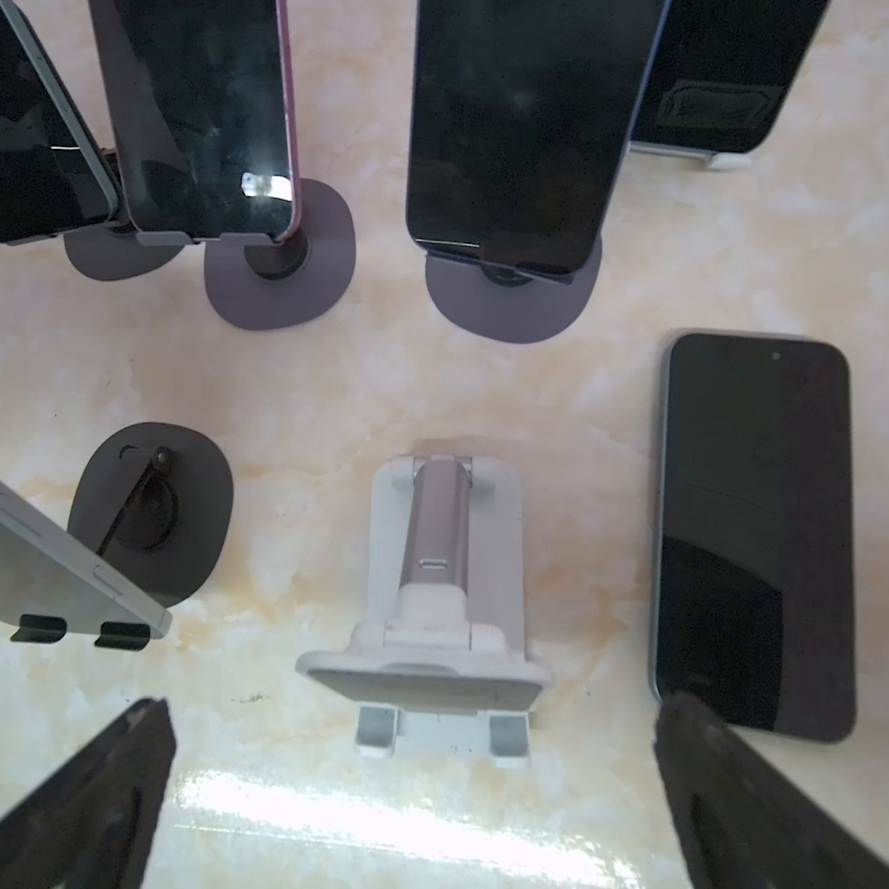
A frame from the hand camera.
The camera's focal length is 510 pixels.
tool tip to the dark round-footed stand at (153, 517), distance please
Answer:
The gap between the jaw tips and the dark round-footed stand at (153, 517) is about 0.187 m.
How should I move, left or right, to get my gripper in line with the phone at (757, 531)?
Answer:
To reach the phone at (757, 531), the hand has to go right.
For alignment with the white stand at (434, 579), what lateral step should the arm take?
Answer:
The sideways correction needed to align the end effector with the white stand at (434, 579) is 0.009 m right.
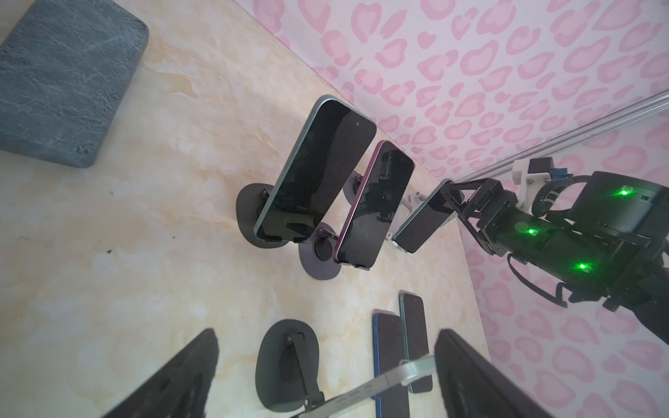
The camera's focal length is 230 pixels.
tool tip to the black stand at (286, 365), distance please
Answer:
The gap between the jaw tips and the black stand at (286, 365) is about 0.199 m.
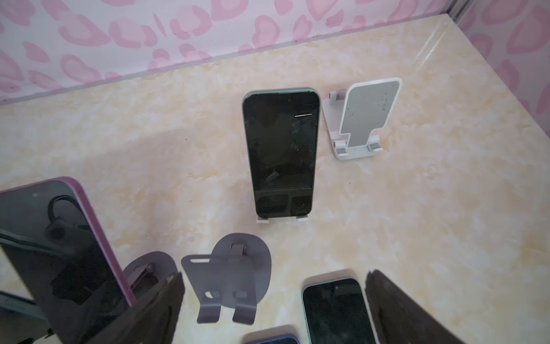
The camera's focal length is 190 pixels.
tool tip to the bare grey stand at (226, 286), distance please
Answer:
The gap between the jaw tips and the bare grey stand at (226, 286) is about 0.103 m.
